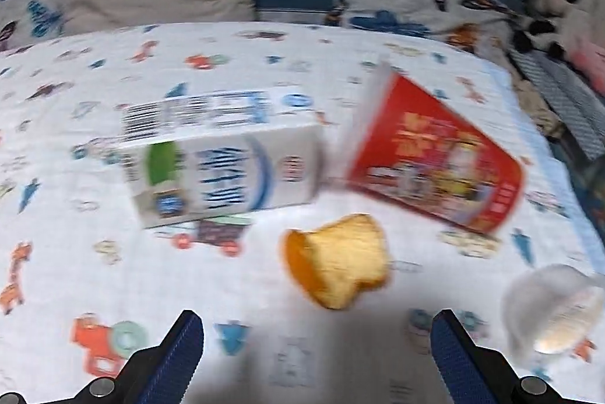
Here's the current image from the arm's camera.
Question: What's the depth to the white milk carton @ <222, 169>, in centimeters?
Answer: 18.6 centimeters

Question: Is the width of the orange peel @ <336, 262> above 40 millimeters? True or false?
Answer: true

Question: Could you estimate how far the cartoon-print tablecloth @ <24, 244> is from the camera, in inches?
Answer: 7.1 inches

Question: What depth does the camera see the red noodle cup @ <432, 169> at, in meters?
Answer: 0.191 meters

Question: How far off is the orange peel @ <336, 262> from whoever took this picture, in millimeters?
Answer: 185 millimeters

